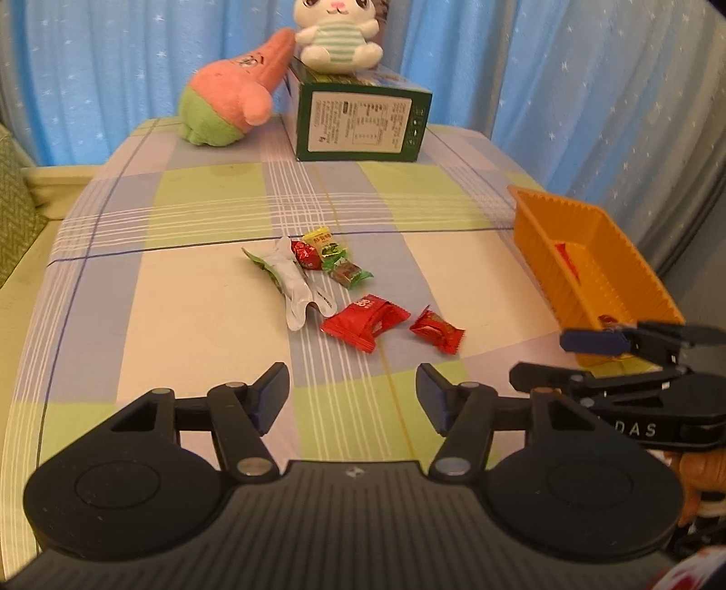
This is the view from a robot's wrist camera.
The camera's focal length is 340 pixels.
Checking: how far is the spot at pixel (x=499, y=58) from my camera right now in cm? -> 60.1 cm
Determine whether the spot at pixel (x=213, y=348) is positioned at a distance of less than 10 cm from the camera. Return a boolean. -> false
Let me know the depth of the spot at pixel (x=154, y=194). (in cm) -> 38.1 cm
